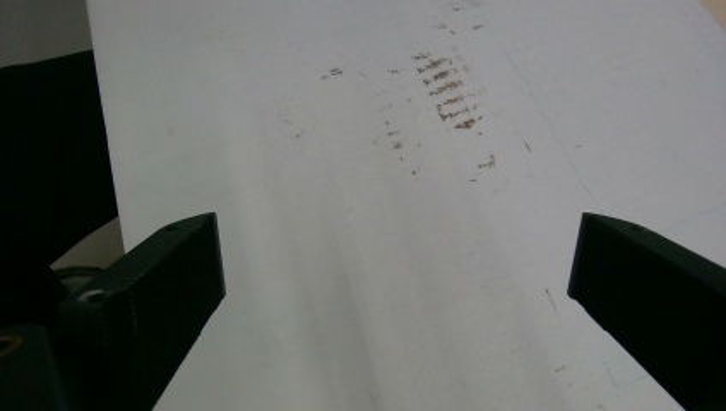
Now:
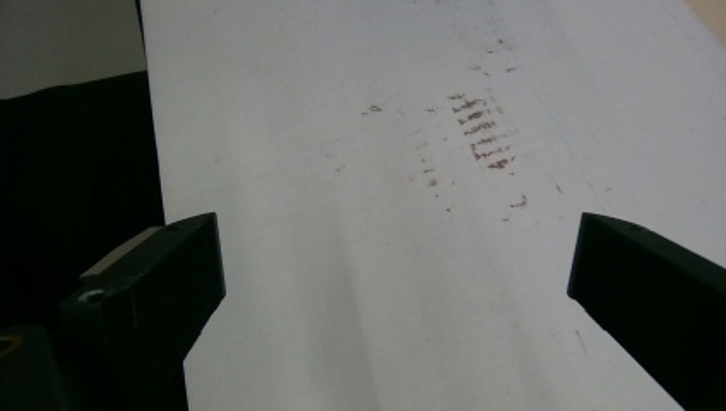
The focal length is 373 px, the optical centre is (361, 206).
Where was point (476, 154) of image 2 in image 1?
[442, 115]
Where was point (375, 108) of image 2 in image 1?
[336, 71]
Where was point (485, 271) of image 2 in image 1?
[452, 233]
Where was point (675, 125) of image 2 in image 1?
[647, 78]
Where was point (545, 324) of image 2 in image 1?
[514, 284]
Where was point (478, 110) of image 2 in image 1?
[444, 69]
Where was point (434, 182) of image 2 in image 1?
[398, 145]
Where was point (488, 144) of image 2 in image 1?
[455, 104]
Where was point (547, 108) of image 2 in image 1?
[515, 65]
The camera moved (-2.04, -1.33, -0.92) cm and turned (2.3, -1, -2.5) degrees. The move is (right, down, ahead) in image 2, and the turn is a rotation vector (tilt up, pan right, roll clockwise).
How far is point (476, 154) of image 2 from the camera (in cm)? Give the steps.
Match in image 1: (442, 115)
Lens distortion: small
With the camera's turn undone = (442, 115) rotated by (-2.3, 1, 2.5) degrees = (452, 134)
Shift in x = 452 - 476 = -24 px
Pixels from centre = 452 - 361 = 91 px
Depth = (focal length * move right - pixels from centre * move ahead) / shift = (373 * (-2.04) - 91 * (-0.92)) / (-24) = (-760.92 - (-83.72)) / (-24) = -677.2 / (-24) = 28.2 cm
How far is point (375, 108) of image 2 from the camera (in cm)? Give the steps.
Match in image 1: (336, 71)
Lens distortion: small
With the camera's turn undone = (336, 71) rotated by (-2.3, 1, 2.5) degrees = (348, 87)
Shift in x = 348 - 375 = -27 px
Pixels from centre = 348 - 361 = -13 px
Depth = (focal length * move right - pixels from centre * move ahead) / shift = (373 * (-2.04) - (-13) * (-0.92)) / (-27) = (-760.92 - 11.96) / (-27) = -772.88 / (-27) = 28.6 cm
